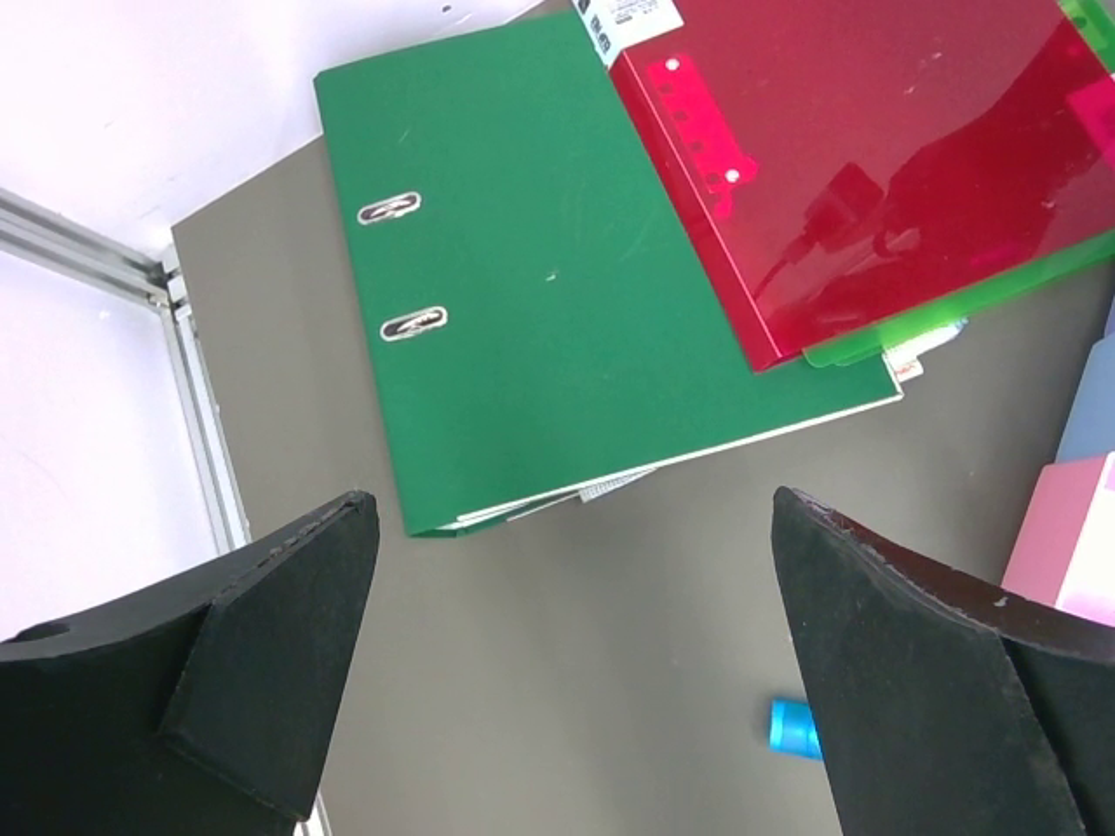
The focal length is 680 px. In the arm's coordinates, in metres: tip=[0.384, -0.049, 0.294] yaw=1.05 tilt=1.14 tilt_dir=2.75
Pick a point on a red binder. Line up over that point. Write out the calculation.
Red binder: at (864, 157)
Where the gripper would land: (703, 563)
Error right in the image ~ 0.108 m
Error up in the image ~ 0.223 m
Image right, in the arm's axes = (cos(yaw), sin(yaw)) = (cos(1.05), sin(1.05)) = (0.498, 0.867)
Image up, in the arm's axes = (-sin(yaw), cos(yaw)) = (-0.867, 0.498)
Move = error right * image right + error up * image up = 0.108 * (0.498, 0.867) + 0.223 * (-0.867, 0.498) = (-0.140, 0.205) m
New position = tip + move = (0.384, -0.049) + (-0.140, 0.205) = (0.244, 0.156) m
Length of the move = sqrt((-0.140)**2 + 0.205**2) = 0.248 m
Lined up already (within 0.02 m)? 0.248 >= 0.02, so no
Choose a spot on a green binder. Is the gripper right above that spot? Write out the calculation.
Green binder: at (554, 349)
Where the gripper would land: (703, 563)
Error right in the image ~ -0.069 m
Error up in the image ~ 0.116 m
Image right, in the arm's axes = (cos(yaw), sin(yaw)) = (cos(1.05), sin(1.05)) = (0.498, 0.867)
Image up, in the arm's axes = (-sin(yaw), cos(yaw)) = (-0.867, 0.498)
Move = error right * image right + error up * image up = -0.069 * (0.498, 0.867) + 0.116 * (-0.867, 0.498) = (-0.135, -0.002) m
New position = tip + move = (0.384, -0.049) + (-0.135, -0.002) = (0.249, -0.051) m
Length of the move = sqrt((-0.135)**2 + (-0.002)**2) = 0.135 m
Lined up (within 0.02 m)? 0.135 >= 0.02, so no
